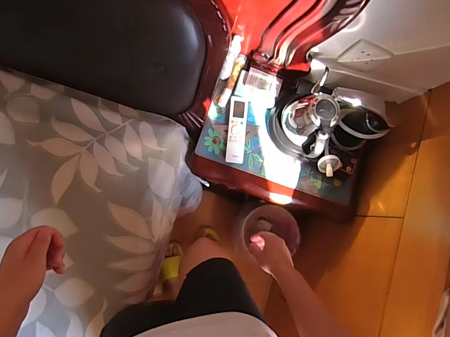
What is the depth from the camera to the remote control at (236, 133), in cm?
82.2
